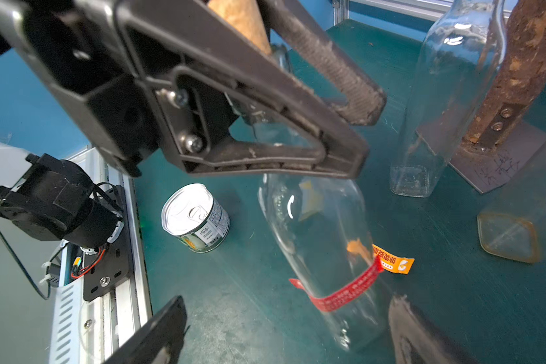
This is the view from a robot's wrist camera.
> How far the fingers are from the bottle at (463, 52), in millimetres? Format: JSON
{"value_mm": 234}
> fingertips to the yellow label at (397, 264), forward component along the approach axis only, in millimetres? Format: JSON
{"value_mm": 143}
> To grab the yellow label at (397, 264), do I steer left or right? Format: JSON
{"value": "right"}
